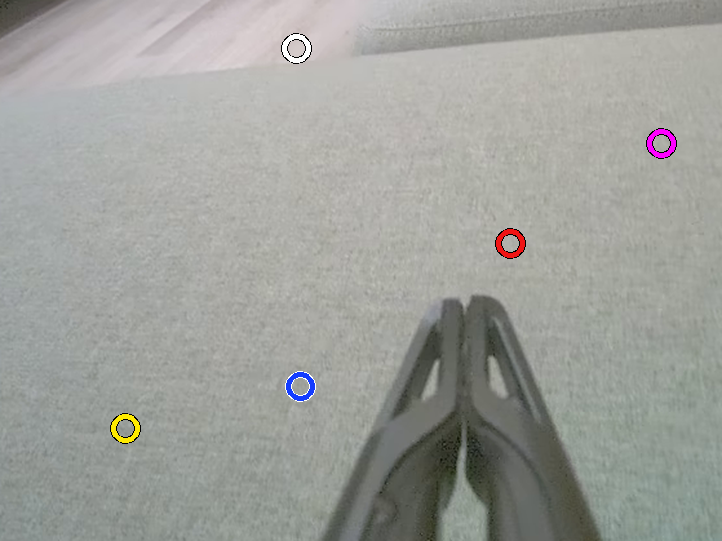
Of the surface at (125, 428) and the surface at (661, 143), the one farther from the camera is the surface at (661, 143).
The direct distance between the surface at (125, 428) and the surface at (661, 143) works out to 24 centimeters.
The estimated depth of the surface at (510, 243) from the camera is 24 centimeters.
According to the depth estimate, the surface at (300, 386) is 21 centimeters from the camera.
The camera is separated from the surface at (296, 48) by 162 centimeters.
